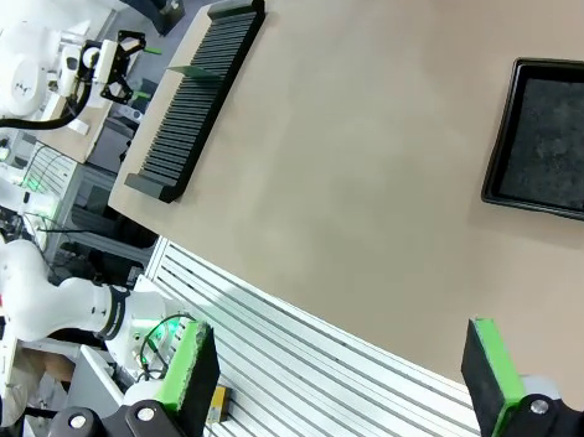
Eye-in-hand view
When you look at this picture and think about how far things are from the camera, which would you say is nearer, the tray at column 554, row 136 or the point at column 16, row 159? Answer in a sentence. Between the tray at column 554, row 136 and the point at column 16, row 159, the one that comes first in depth is the tray at column 554, row 136.
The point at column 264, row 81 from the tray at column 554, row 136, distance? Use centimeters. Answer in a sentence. Going straight from the point at column 264, row 81 to the tray at column 554, row 136 covers 55.2 centimeters.
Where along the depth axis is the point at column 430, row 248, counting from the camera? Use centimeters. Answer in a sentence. Along the camera's viewing axis, the point at column 430, row 248 is 51.5 centimeters out.
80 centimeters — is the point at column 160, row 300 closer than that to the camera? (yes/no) no
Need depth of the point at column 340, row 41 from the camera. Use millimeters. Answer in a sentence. The camera sees the point at column 340, row 41 at a depth of 728 millimeters.
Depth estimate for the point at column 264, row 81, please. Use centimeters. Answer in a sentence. In this image, the depth of the point at column 264, row 81 is roughly 82.6 centimeters.
